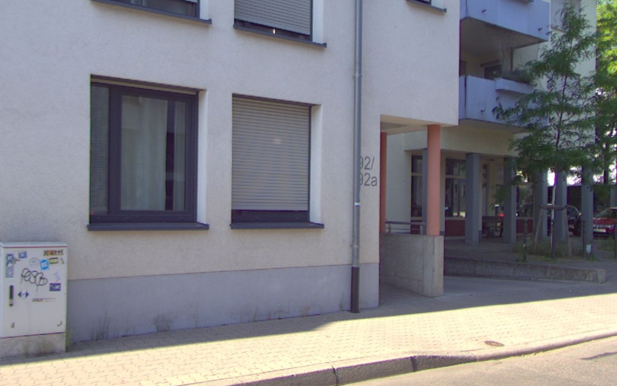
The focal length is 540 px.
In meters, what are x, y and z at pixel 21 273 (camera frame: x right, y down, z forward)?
(-2.65, 0.72, 4.69)

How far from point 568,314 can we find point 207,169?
564 centimetres

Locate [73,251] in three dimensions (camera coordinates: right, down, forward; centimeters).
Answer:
(-242, 58, 531)

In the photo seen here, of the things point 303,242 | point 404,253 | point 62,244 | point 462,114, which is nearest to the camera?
point 62,244

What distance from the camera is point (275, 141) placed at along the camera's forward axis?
720cm

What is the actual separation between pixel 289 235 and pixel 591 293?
6.07 m

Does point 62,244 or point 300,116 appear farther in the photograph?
point 300,116

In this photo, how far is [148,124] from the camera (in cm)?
631

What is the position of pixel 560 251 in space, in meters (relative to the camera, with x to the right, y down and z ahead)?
(6.80, 1.56, 16.09)

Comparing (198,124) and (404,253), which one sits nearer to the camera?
(198,124)

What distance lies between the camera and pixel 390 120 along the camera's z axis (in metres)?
9.54

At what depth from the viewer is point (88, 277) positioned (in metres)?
5.42

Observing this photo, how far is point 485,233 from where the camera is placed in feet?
69.6

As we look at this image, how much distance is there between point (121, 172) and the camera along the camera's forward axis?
605cm

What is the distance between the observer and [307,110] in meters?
7.49

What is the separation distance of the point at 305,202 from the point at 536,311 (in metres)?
3.68

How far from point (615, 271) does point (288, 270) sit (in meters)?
9.19

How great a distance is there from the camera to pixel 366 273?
26.0 feet

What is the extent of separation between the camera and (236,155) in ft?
22.3

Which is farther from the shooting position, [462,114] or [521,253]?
[462,114]

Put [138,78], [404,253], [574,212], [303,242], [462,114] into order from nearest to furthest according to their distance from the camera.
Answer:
[138,78] < [303,242] < [404,253] < [462,114] < [574,212]

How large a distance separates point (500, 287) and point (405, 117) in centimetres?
345

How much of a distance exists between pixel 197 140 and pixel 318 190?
187 cm
